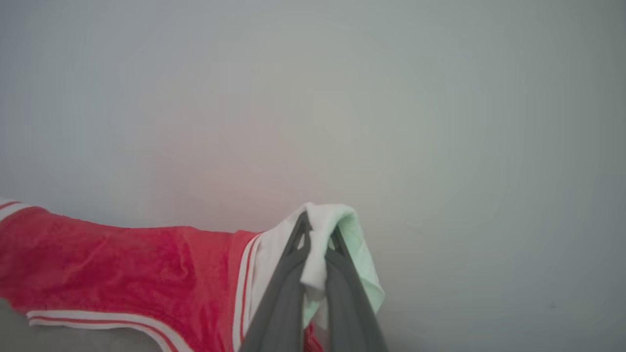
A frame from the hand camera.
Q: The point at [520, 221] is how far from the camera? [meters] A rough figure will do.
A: ~0.19 m
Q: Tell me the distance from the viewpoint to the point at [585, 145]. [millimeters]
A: ~162 mm
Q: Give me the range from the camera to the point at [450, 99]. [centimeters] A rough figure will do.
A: ~20 cm
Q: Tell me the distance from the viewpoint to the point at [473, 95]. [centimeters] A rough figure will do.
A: ~19 cm
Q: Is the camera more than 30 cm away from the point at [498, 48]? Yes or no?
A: no
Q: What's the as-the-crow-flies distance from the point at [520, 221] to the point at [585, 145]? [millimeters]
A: ~70 mm
